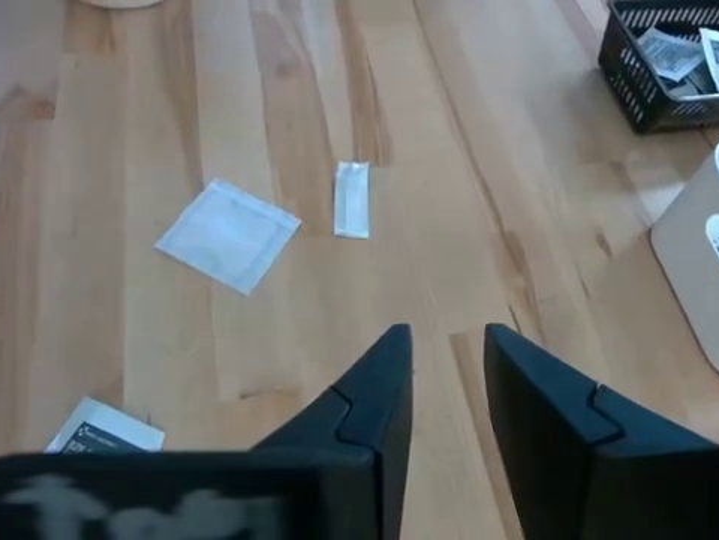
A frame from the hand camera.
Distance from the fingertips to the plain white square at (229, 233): 23.0 centimetres.
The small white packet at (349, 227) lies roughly 21.6 centimetres from the fingertips.
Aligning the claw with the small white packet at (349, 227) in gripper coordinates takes 5.2 centimetres left and 3.0 centimetres down.
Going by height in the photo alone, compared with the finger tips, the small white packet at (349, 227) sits higher.
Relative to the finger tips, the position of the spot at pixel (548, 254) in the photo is higher.
